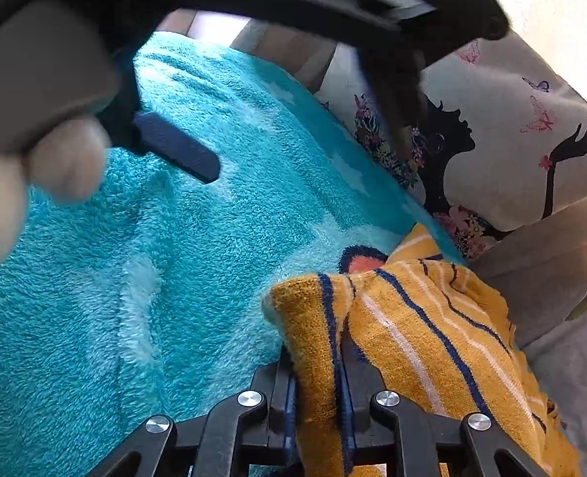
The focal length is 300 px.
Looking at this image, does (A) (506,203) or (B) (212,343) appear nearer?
(B) (212,343)

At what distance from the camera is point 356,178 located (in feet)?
0.988

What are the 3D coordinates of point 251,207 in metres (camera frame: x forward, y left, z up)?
(0.177, 0.025, 0.018)

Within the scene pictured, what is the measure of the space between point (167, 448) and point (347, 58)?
1.377ft

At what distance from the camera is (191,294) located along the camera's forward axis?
0.390ft

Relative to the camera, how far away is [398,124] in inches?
3.73

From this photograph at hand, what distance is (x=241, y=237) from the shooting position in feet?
0.516

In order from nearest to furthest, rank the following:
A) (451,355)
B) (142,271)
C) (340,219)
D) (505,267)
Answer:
(142,271)
(451,355)
(340,219)
(505,267)

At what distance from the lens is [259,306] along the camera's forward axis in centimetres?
13.5

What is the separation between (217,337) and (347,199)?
0.174m

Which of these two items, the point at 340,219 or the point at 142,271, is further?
the point at 340,219

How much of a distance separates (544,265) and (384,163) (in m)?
0.260

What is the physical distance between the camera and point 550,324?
10.72 inches

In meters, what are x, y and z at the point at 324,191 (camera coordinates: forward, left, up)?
(0.239, -0.024, 0.038)

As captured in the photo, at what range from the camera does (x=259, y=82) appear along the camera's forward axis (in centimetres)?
33.7

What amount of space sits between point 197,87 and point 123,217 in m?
0.184

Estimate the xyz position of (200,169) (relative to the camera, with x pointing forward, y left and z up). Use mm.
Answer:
(144, 47, 35)

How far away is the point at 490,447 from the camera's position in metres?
0.047

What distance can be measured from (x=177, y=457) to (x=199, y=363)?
46mm

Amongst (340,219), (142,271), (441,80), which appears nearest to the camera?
(142,271)

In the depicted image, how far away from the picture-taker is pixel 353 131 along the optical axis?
37.7 cm

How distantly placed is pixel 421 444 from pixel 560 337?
0.371 m

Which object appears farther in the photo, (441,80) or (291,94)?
(291,94)
